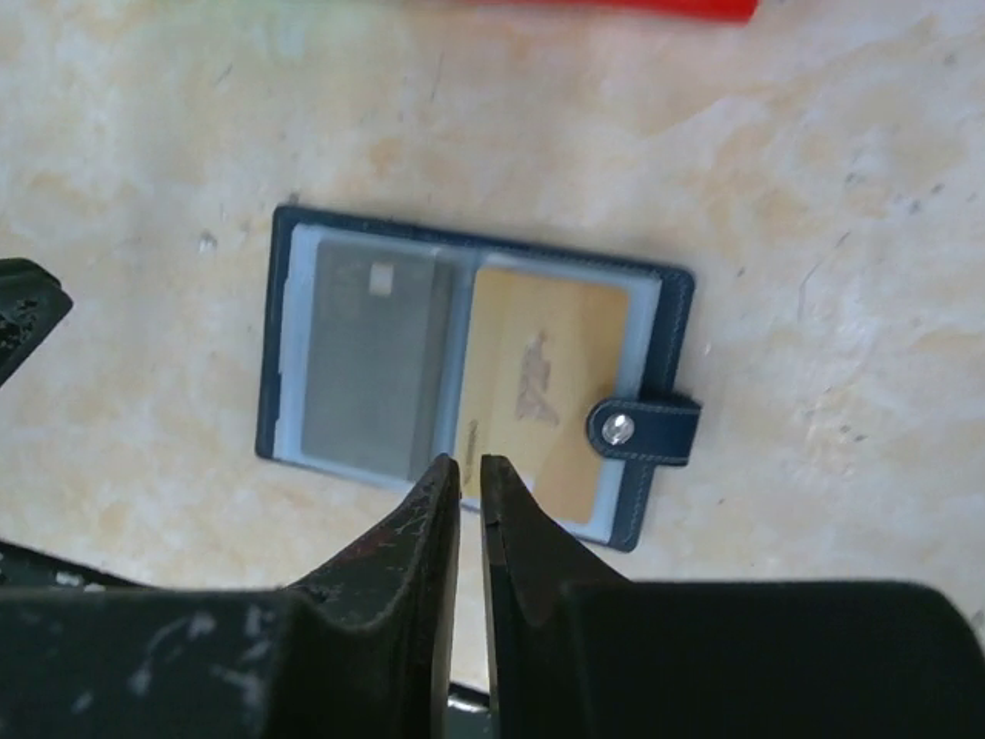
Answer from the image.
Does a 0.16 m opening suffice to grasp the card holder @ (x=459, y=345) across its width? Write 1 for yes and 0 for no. 1
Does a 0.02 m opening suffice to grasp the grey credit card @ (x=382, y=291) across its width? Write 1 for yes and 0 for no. 0
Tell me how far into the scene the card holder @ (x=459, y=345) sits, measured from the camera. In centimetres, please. 24.0
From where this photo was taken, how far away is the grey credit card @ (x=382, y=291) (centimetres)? 24.2
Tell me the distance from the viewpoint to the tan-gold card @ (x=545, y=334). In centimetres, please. 23.1
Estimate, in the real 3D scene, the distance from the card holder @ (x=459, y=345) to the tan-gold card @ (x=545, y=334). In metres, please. 0.032
